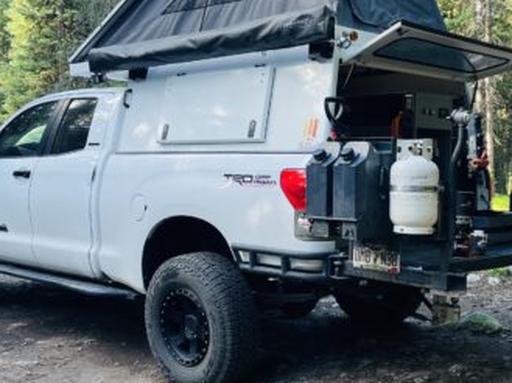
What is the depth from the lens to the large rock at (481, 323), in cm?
616.8
